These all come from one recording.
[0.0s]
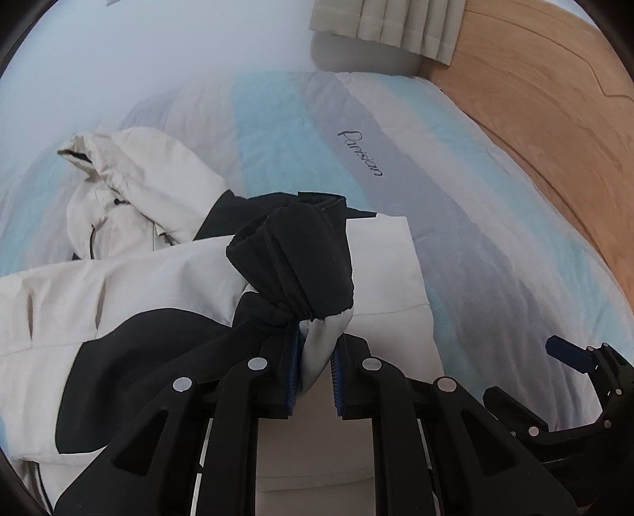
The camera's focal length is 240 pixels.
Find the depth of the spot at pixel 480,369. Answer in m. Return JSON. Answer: {"estimate_m": 0.168}
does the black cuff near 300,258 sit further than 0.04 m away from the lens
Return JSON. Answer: {"estimate": true}
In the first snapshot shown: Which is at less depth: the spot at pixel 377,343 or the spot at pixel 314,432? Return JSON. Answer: {"estimate": "spot at pixel 314,432"}
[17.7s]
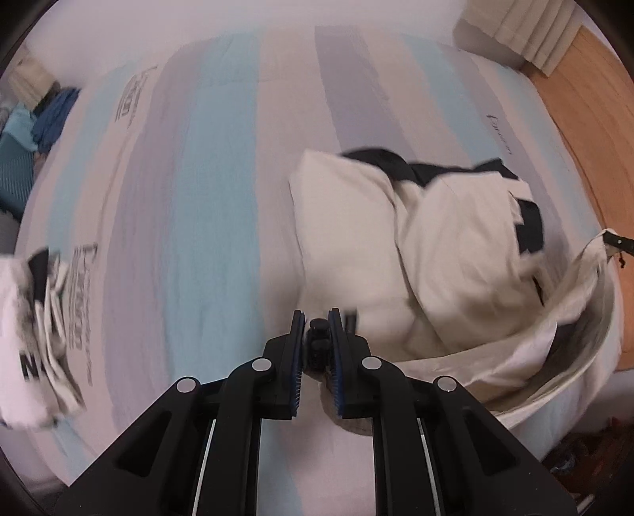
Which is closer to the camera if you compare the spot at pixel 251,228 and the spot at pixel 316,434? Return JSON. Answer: {"estimate": "spot at pixel 316,434"}
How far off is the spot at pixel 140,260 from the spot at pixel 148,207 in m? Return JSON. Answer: {"estimate_m": 0.108}
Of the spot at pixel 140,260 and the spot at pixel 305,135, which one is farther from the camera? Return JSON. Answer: {"estimate": "spot at pixel 305,135"}
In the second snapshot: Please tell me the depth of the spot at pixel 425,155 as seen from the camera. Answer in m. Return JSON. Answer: {"estimate_m": 0.417}
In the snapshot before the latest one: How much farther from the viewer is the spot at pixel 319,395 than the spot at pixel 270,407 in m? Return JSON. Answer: {"estimate_m": 0.081}
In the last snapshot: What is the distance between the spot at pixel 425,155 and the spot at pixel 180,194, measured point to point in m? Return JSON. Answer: {"estimate_m": 0.479}
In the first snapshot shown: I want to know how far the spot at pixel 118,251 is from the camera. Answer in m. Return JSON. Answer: {"estimate_m": 0.188}
